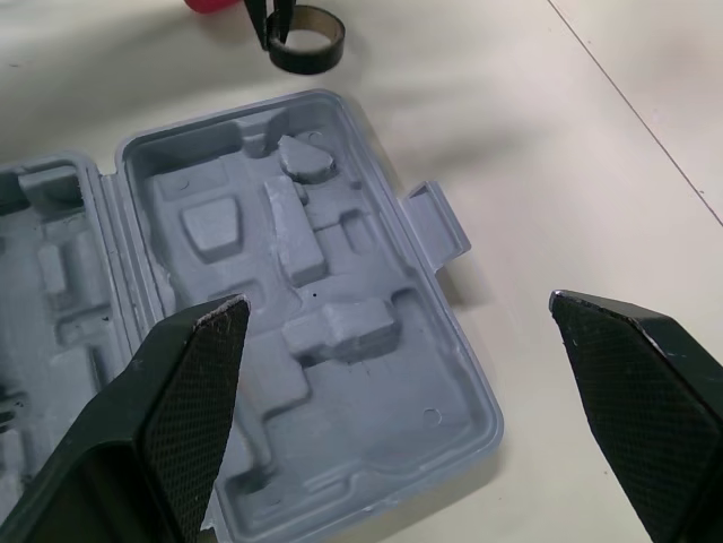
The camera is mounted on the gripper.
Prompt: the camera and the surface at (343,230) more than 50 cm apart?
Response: nope

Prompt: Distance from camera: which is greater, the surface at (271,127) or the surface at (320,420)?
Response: The surface at (271,127) is farther.

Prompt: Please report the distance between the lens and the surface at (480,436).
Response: It's roughly 18.1 cm from the lens.

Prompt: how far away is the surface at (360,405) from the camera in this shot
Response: Depth: 19.4 cm.

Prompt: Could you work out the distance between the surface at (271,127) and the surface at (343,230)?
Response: They're about 7.0 cm apart.

